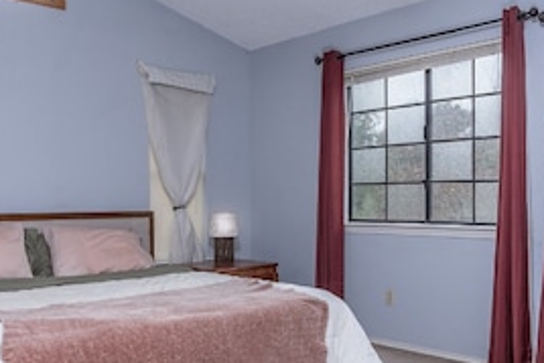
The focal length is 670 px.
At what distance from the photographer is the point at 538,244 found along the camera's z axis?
3.86 metres

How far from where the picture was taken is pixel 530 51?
3.92m

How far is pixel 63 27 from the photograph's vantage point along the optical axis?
4.68 m

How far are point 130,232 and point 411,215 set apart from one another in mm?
1984

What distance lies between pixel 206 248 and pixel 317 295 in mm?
2320

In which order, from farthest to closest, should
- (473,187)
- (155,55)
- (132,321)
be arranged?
(155,55), (473,187), (132,321)

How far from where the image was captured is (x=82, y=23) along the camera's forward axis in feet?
15.6

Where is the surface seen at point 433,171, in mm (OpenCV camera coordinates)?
(1116, -63, 4572)

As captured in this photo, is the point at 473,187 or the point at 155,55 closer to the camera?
the point at 473,187

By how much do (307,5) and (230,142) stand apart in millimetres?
1366

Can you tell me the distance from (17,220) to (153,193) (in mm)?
1063

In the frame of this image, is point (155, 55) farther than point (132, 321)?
Yes

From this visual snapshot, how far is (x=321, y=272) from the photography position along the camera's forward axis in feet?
16.3

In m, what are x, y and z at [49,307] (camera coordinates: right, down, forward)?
(-0.97, 0.56, 2.91)

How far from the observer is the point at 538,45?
3.89 meters

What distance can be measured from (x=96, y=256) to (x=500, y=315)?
248cm

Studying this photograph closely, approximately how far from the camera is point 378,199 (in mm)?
4940

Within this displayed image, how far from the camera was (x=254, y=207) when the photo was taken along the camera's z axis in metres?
5.75

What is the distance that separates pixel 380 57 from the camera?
15.7ft

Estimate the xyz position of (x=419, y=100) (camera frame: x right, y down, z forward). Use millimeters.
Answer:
(1036, -561, 4686)

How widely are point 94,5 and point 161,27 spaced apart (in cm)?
55

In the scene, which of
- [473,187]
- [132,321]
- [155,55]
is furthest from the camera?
[155,55]
